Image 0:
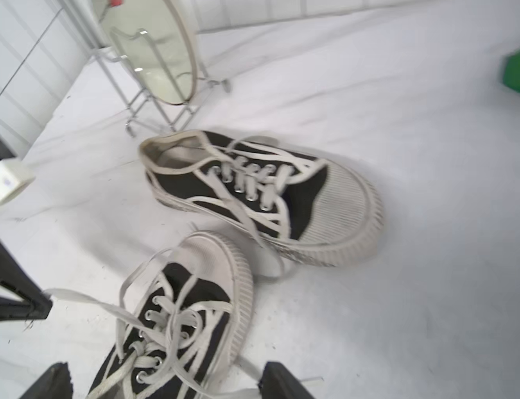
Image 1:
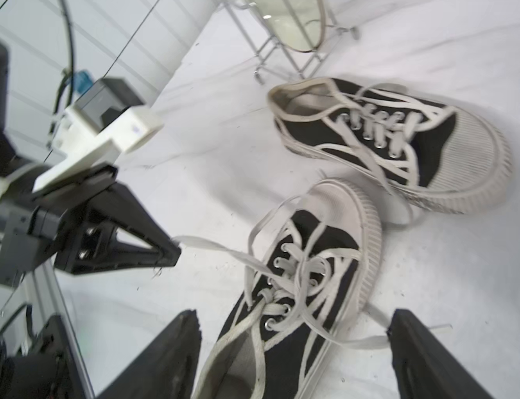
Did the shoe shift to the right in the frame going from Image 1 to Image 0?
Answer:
no
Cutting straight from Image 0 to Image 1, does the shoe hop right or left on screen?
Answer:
right
